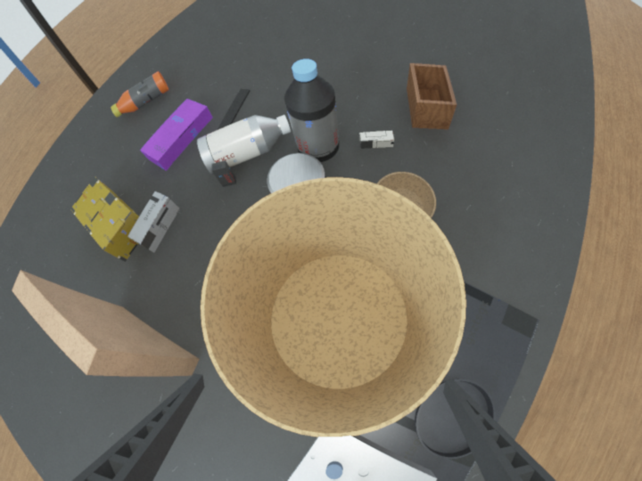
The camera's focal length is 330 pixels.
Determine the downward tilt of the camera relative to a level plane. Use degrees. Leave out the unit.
69
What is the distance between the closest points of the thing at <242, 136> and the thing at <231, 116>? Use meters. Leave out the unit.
0.028
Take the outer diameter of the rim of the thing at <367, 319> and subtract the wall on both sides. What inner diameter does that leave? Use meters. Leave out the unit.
0.225
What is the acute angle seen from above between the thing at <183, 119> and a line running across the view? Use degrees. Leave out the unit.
57
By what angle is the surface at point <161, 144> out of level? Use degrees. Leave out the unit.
0
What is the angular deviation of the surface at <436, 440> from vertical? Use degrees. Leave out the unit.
90
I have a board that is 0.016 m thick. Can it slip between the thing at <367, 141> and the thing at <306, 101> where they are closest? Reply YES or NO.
YES.
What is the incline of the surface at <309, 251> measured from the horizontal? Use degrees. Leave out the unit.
81
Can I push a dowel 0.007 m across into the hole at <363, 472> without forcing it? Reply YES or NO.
YES.
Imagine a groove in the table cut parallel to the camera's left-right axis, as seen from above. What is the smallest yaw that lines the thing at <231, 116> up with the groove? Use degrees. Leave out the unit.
74
